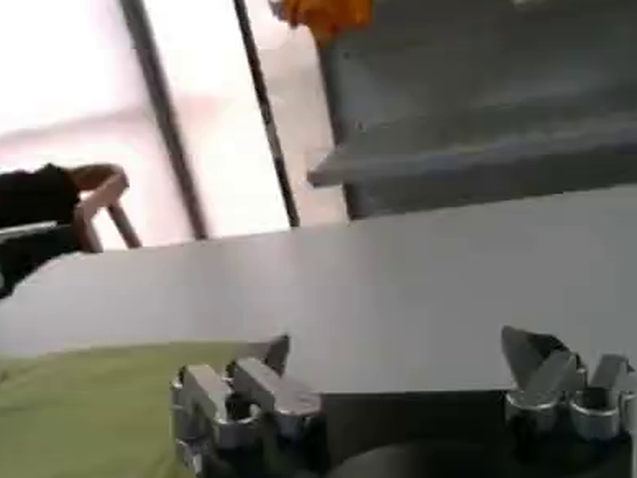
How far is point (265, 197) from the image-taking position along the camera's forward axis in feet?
6.560

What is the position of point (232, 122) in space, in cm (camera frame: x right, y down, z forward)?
(-29.2, -40.4, 192.9)

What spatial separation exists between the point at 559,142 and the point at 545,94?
1.257 ft

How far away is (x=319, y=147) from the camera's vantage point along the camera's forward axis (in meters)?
1.840

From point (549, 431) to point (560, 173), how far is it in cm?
142.0

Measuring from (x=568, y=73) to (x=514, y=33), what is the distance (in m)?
0.174

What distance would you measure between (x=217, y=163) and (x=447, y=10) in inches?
39.28

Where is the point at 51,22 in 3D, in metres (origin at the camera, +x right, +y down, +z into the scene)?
(-0.929, -0.761, 2.012)

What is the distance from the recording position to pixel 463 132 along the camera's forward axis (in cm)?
125.3

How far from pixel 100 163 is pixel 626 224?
80.85 inches

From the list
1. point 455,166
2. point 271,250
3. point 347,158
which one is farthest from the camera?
point 347,158

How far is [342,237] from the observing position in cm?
62.0

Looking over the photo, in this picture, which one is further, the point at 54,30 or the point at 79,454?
the point at 54,30

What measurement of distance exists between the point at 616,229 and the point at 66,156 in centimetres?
216.5

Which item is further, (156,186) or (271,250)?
(156,186)

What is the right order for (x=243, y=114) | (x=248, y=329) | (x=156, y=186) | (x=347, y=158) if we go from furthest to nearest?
(x=156, y=186), (x=243, y=114), (x=347, y=158), (x=248, y=329)

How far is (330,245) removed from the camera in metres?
0.605

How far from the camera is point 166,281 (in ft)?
2.043

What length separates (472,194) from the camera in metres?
1.494

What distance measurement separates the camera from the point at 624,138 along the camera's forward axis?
1011 millimetres

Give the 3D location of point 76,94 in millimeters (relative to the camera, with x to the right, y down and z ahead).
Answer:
(-878, -529, 2095)

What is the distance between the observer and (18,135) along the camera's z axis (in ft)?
7.356

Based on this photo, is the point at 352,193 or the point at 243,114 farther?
the point at 243,114
